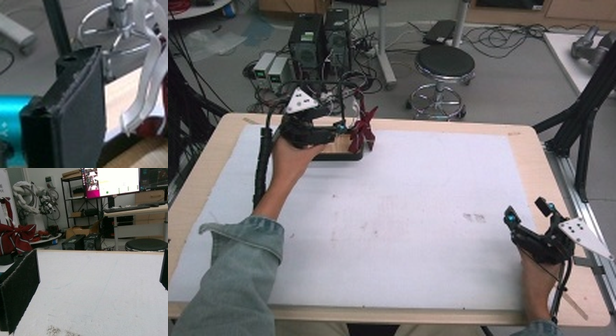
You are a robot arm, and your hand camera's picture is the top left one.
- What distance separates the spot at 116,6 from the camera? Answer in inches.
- Along the camera's viewing axis, the spot at 116,6 is 51.9 inches out.
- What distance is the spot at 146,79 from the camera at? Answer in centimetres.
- Seen from the camera, the spot at 146,79 lies at a depth of 22.8 centimetres.
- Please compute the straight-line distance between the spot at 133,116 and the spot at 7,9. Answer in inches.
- The estimated distance from the spot at 7,9 to the spot at 133,116 is 66.9 inches.
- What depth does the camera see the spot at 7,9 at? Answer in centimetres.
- From where the picture was taken, the spot at 7,9 is about 185.9 centimetres away.
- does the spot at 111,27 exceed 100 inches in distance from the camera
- No.
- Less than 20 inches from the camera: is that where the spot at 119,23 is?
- No.
